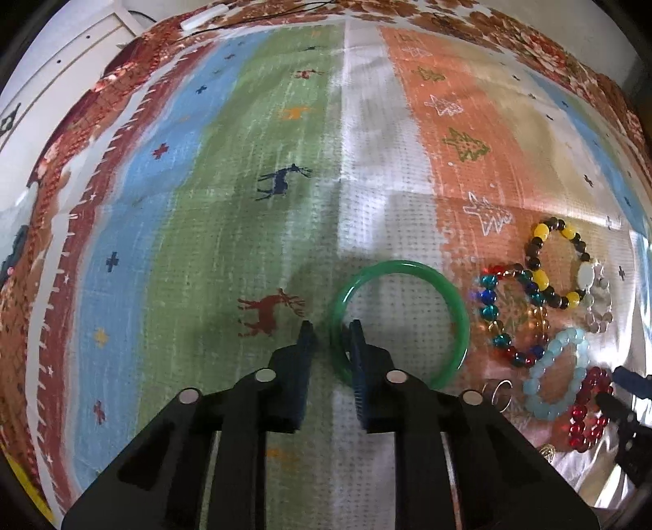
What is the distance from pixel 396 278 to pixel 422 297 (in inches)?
0.69

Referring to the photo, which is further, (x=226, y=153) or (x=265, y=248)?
(x=226, y=153)

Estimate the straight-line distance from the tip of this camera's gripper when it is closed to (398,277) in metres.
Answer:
0.05

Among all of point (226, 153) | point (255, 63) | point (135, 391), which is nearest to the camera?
point (135, 391)

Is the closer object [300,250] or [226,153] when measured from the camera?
[300,250]

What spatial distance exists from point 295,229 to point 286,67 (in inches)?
8.96

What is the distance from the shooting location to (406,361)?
0.379 feet

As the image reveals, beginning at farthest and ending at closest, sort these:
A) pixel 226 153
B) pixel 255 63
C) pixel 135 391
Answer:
pixel 255 63, pixel 226 153, pixel 135 391

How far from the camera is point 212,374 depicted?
4.45 inches

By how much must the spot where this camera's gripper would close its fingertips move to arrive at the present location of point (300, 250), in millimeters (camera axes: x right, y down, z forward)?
(-16, -45, 7)

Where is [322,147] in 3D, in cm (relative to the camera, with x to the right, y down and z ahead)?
(-0.6, -8.7, 16.5)

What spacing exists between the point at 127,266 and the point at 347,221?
15.9 cm

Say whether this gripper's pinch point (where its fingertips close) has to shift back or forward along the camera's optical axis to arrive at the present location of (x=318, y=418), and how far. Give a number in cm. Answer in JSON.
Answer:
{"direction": "back", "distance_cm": 2.5}

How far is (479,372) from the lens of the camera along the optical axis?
0.11m

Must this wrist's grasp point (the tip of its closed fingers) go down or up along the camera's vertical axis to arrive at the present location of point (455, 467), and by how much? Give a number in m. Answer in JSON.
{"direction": "down", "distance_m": 0.020}

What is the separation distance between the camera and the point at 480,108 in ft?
0.63

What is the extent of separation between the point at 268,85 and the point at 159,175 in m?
0.14

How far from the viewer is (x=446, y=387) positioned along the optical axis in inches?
4.33

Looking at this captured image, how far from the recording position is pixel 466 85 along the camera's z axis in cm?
21.0

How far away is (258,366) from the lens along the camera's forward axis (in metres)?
0.12

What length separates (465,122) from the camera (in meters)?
0.18

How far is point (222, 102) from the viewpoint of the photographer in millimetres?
199

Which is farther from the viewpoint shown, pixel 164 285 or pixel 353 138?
pixel 353 138

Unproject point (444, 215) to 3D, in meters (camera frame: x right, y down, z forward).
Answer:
(0.073, -0.034, 0.146)

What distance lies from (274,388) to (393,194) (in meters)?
0.13

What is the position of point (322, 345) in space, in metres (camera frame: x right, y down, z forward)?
(-0.004, 0.037, 0.119)

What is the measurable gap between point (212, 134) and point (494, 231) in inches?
9.33
